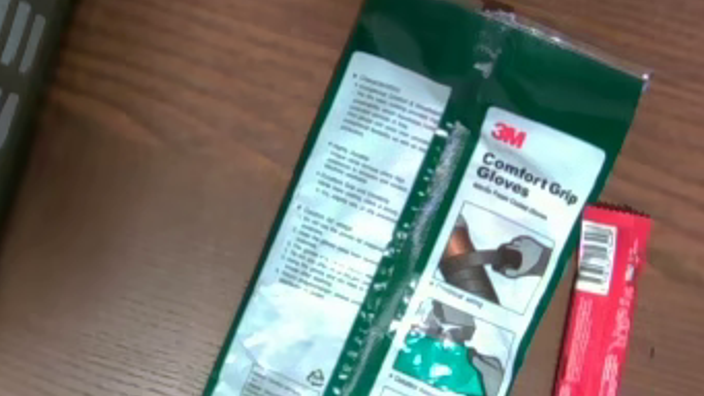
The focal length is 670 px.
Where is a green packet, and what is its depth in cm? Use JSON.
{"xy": [471, 124], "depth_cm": 31.6}
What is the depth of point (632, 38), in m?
0.320
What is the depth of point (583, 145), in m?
0.316
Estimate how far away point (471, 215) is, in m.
0.312
